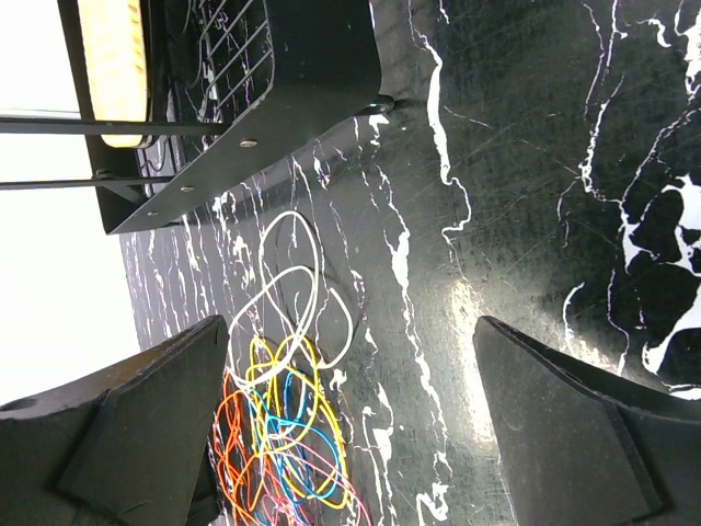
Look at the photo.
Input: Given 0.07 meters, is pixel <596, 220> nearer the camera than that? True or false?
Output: False.
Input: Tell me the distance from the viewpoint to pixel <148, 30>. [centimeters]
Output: I'd say 29.3 centimeters.
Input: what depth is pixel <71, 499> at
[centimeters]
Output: 6.8 centimeters or so.
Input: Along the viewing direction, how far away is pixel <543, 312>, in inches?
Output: Estimated at 6.2 inches.
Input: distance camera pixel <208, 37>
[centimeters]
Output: Pixel <208, 37> sits about 32.0 centimeters away.
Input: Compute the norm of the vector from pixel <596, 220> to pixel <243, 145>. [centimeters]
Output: Close to 15.4 centimeters.
